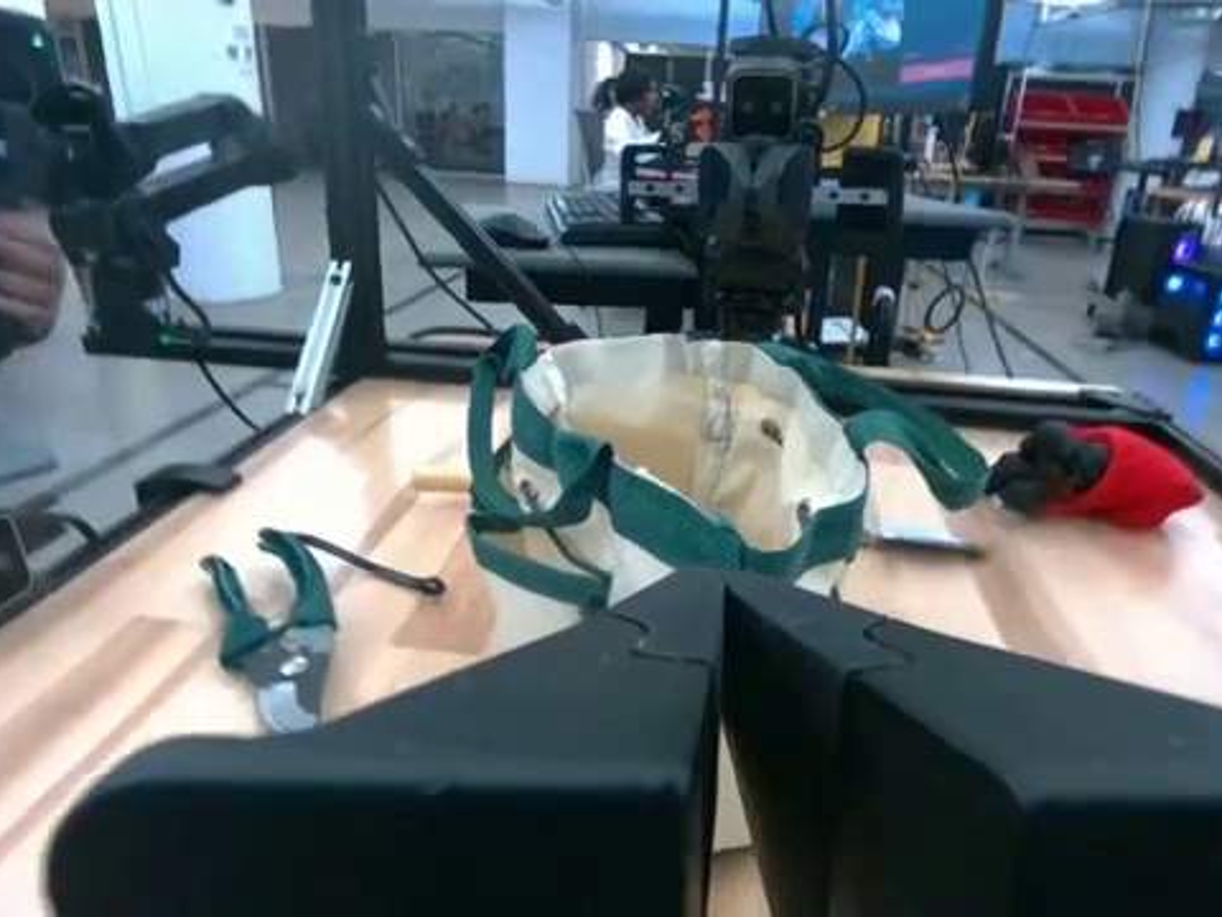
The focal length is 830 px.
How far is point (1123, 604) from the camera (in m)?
0.471
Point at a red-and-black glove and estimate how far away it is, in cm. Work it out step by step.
Pixel: (1088, 472)
Edges: (1090, 515), (1102, 427)
Size in the image = √((1102 − 1090)² + (515 − 427)²) = 89 px
Actual size ≈ 6.2 cm
Distance = focal length × actual size ÷ size in the image = 830 × 6.2 ÷ 89 = 57.8 cm
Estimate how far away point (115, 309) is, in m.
0.703
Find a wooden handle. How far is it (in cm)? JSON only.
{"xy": [439, 480], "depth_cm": 54.3}
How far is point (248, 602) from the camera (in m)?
0.419
